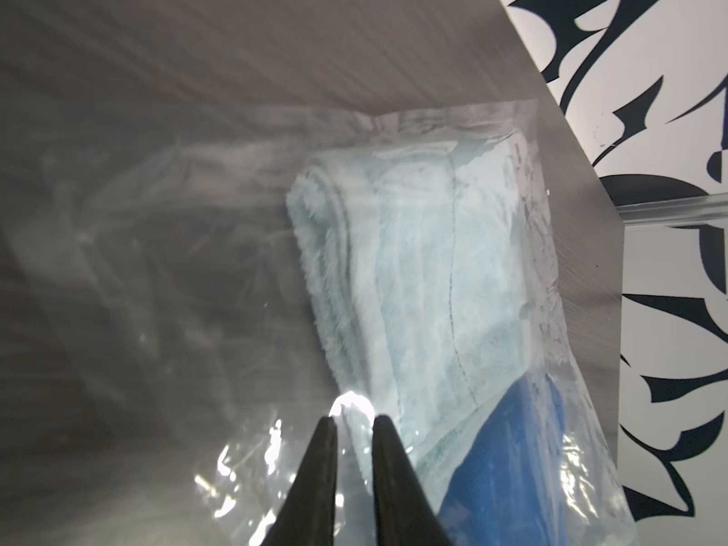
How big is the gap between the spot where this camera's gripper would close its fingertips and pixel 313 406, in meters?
0.043

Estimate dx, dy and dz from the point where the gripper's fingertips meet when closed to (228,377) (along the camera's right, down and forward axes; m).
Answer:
(-0.045, -0.012, 0.014)

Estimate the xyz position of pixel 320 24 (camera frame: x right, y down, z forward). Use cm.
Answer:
(-2.0, -10.3, 13.1)

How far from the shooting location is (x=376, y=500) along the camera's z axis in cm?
8.2

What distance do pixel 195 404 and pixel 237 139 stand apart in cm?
9.0

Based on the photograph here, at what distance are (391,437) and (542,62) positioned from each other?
44.1cm

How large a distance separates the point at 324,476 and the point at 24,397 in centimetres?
7.9

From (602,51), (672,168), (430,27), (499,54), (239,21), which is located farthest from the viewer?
(672,168)

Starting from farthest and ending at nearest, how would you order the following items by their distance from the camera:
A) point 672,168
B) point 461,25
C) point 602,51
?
point 672,168 → point 602,51 → point 461,25

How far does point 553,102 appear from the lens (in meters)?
0.353

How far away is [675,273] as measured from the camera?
60.0 cm

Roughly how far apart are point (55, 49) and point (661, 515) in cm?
86.8

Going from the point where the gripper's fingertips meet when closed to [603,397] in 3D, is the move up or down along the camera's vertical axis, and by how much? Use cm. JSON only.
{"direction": "down", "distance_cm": 13.1}

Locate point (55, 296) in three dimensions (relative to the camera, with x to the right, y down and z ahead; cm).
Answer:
(-8.4, 0.6, 7.9)

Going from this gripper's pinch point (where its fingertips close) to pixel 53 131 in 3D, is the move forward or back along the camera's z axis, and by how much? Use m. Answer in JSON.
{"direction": "back", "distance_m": 0.019}

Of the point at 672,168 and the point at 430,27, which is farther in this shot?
the point at 672,168

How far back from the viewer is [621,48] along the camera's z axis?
1.104 feet

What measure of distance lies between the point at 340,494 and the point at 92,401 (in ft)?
0.354

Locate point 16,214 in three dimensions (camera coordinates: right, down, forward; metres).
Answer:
(-0.089, -0.014, 0.073)

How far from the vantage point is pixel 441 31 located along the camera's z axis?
0.198 metres

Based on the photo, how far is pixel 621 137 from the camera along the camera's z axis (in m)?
0.463

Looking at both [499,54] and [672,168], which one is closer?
[499,54]

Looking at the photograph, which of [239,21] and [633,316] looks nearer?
[239,21]

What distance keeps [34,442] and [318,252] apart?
0.098 meters

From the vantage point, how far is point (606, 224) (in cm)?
52.8

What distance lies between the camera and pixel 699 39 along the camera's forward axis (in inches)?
12.47

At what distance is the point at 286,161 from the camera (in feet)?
0.401
